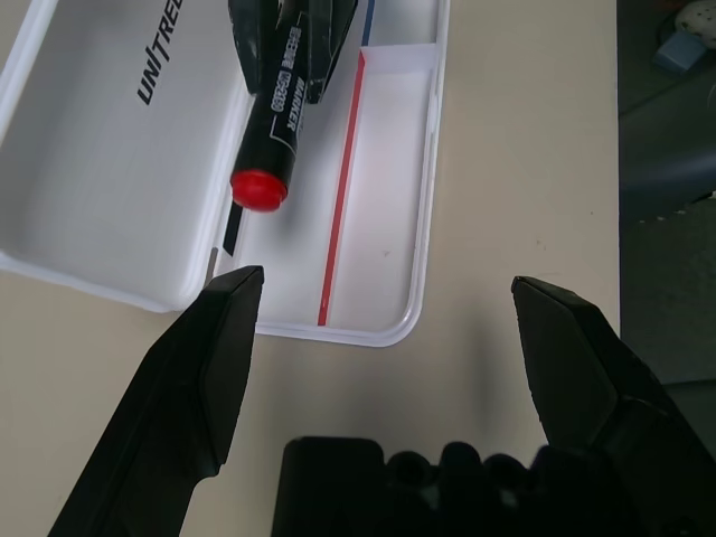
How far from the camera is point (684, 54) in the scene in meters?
0.968

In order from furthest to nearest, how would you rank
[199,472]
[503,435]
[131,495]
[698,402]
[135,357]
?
[698,402]
[135,357]
[503,435]
[199,472]
[131,495]

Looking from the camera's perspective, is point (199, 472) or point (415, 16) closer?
point (199, 472)

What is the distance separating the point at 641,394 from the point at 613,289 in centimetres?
10.3

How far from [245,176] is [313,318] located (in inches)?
2.52

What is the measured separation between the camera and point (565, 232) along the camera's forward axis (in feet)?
0.575

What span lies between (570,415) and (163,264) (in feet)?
0.477

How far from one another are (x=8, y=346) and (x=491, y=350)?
0.220 m

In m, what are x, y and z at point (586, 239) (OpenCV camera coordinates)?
(0.090, -0.012, 0.173)

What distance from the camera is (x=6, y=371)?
0.203m

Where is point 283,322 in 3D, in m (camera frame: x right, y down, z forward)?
(-0.031, 0.021, 0.182)

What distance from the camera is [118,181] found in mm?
150

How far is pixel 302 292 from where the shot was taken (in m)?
0.185

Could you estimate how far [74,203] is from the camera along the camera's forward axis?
0.443ft

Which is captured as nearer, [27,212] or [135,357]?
[27,212]

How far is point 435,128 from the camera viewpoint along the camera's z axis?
0.641 ft

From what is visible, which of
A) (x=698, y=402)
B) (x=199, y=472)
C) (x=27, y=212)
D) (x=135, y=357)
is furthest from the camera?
(x=698, y=402)

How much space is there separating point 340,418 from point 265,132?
11.0cm

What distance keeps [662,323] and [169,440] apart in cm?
98.2

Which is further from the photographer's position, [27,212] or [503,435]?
[503,435]

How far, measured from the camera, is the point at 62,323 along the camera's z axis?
0.674 ft

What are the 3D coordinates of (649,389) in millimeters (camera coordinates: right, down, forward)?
(51, 21, 76)

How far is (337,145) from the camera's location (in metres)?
0.202
